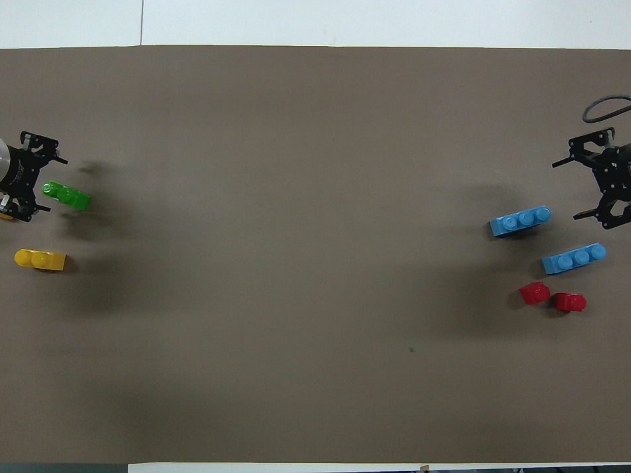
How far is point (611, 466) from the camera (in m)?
0.81
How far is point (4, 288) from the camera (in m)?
0.85
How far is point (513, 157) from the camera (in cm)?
87.6
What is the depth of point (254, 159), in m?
0.88
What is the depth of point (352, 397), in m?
0.82
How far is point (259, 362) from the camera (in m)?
0.83
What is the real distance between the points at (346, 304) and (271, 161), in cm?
31.1
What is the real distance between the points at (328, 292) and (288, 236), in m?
0.13
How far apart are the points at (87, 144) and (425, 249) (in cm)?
68.6
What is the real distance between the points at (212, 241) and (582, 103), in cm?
77.0
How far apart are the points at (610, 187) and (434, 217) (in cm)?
29.4
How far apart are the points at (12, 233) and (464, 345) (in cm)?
87.8
